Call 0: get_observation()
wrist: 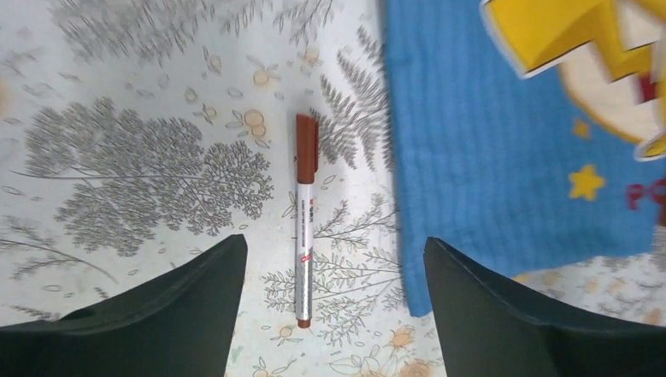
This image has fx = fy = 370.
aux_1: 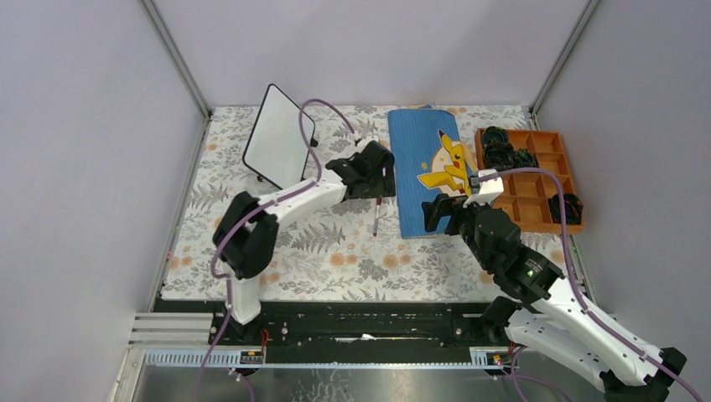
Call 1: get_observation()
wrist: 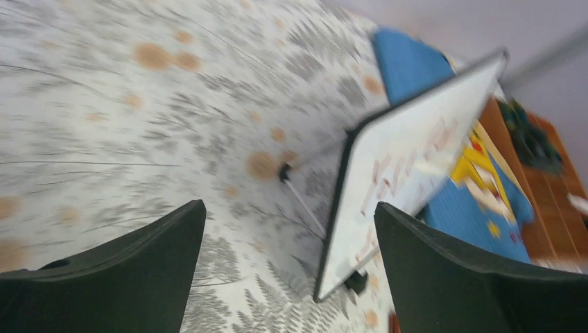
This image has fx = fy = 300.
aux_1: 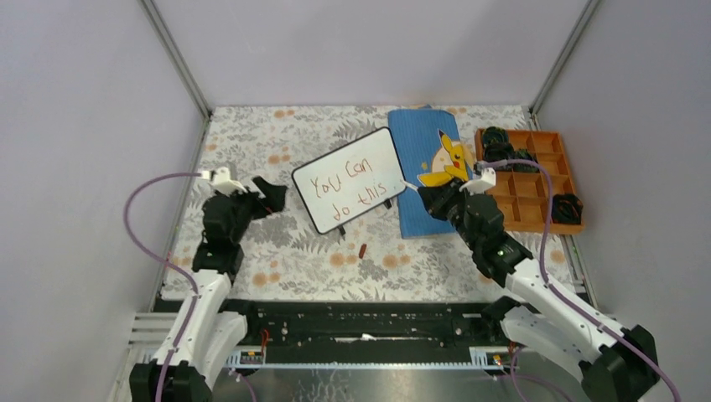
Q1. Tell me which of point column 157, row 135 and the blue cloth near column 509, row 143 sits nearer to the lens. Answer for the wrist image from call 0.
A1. point column 157, row 135

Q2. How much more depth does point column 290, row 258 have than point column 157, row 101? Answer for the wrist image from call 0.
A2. 0.036 m

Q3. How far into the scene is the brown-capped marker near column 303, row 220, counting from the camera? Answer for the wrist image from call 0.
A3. 0.233 m

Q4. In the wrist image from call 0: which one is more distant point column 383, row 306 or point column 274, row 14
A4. point column 383, row 306

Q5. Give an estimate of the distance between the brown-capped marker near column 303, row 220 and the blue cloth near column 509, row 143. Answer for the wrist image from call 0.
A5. 0.151 m

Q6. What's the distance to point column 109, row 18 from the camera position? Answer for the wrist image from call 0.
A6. 0.196 m

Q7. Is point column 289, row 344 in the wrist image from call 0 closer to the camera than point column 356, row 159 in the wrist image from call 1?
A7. no

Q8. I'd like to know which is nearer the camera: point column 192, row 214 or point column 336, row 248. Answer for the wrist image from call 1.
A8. point column 192, row 214

